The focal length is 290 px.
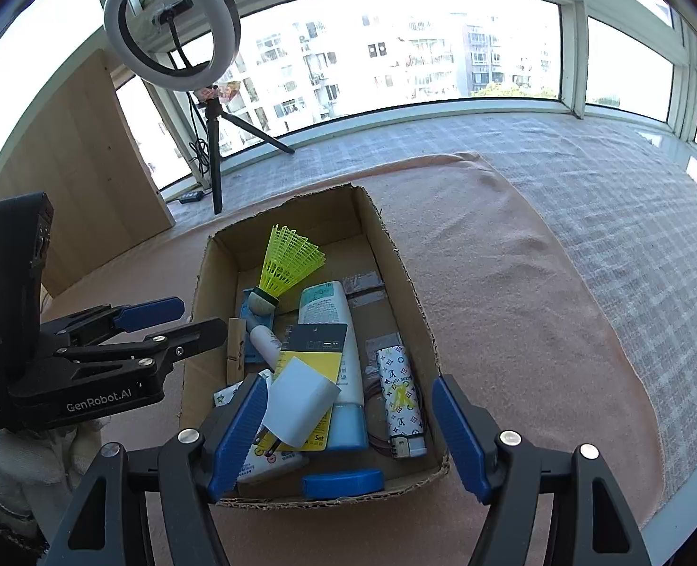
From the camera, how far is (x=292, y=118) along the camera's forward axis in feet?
1.742

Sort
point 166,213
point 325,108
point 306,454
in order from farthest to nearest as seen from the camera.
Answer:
point 325,108
point 166,213
point 306,454

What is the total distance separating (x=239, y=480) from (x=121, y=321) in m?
0.140

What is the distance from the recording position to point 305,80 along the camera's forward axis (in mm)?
475

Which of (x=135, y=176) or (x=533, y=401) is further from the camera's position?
(x=135, y=176)

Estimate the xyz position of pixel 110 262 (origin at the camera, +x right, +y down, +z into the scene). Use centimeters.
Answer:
(-52.8, -5.6, 48.8)

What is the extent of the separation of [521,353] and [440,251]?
129 millimetres

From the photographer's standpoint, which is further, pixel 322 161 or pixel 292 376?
pixel 322 161

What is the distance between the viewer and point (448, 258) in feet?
0.906

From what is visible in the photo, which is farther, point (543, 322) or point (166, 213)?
point (166, 213)

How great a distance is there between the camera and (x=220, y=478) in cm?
6.0

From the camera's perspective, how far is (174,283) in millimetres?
360

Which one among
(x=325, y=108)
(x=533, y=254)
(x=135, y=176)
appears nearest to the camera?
(x=533, y=254)

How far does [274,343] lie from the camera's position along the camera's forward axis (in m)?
0.230

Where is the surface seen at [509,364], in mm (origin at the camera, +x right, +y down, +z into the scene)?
(126, 62, 198)

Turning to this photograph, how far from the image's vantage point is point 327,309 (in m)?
0.228

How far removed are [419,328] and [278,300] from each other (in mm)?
152

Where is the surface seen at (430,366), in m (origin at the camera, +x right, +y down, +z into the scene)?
(0.049, 0.050, 0.166)

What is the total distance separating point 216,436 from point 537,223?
0.343 metres

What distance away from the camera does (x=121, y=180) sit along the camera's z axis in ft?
1.299

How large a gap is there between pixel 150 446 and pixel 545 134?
2.569 feet

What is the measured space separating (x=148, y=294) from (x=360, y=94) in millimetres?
534

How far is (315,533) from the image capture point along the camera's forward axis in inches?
5.88
